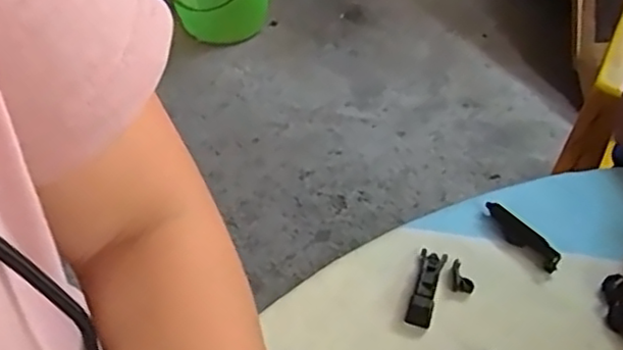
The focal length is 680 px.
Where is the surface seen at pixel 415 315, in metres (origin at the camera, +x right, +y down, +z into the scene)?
(0.076, 0.102, 0.490)

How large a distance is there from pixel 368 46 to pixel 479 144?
0.44 meters

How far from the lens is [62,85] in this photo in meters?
0.24

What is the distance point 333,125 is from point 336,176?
0.597 ft

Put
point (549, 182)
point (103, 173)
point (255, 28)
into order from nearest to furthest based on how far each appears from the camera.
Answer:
1. point (103, 173)
2. point (549, 182)
3. point (255, 28)

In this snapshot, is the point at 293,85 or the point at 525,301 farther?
the point at 293,85

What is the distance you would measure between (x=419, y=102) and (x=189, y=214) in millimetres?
1619

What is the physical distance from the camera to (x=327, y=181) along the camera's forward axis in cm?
166.3

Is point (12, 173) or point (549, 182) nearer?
point (12, 173)

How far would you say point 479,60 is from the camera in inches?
82.55

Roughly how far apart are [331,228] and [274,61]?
619 millimetres

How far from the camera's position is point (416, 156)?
1.73 metres

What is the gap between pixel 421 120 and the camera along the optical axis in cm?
184.4

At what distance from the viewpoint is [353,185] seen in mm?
1654

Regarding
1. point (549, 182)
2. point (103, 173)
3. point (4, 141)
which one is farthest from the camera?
point (549, 182)

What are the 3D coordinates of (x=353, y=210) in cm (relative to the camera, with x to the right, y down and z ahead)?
(10.0, 8.5, 161.6)

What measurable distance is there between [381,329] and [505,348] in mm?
89

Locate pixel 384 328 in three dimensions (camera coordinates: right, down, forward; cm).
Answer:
(5.4, 11.2, 49.5)

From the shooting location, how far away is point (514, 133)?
6.051 feet

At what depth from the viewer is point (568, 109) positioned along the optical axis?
1.96 meters

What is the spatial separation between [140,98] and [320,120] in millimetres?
1572

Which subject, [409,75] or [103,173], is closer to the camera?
[103,173]

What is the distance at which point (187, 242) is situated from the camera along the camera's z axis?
30.7cm
